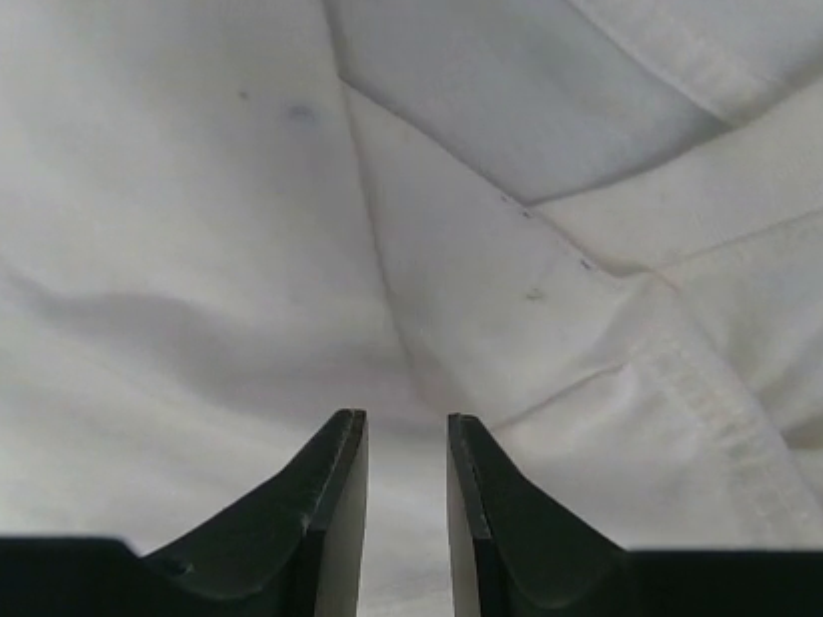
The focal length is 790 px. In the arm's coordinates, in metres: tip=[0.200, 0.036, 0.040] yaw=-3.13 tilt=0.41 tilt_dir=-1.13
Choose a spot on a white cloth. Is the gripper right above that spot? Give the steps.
White cloth: at (101, 237)
Going straight down, the gripper lands at: (420, 378)
Gap right in the picture ≈ -0.066 m
Gap up in the picture ≈ 0.028 m
Picture right, in the arm's axes = (cos(yaw), sin(yaw)) = (cos(-3.13), sin(-3.13)) = (-1.000, -0.012)
Picture up, in the arm's axes = (-sin(yaw), cos(yaw)) = (0.012, -1.000)
Move = gap right · picture right + gap up · picture up = -0.066 · (-1.000, -0.012) + 0.028 · (0.012, -1.000) = (0.066, -0.027) m
New position = tip + move = (0.200, 0.036) + (0.066, -0.027) = (0.266, 0.009) m
Length of the move = √(0.066² + (-0.027)²) = 0.071 m
Lined up (within 0.02 m)? 0.071 ≥ 0.02, so no
